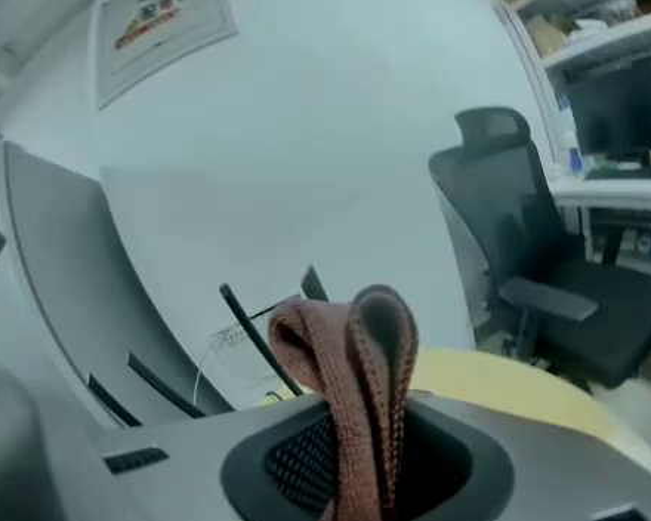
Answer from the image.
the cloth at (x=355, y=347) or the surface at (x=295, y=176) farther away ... The surface at (x=295, y=176).
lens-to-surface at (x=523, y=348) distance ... 41.0 cm.
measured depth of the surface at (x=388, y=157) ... 58.0 cm.
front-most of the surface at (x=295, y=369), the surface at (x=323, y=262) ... The surface at (x=295, y=369).
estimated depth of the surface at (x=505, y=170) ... 57.9 cm.
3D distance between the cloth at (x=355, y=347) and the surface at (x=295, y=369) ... 3.1 cm.
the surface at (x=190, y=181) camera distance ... 54.8 cm.
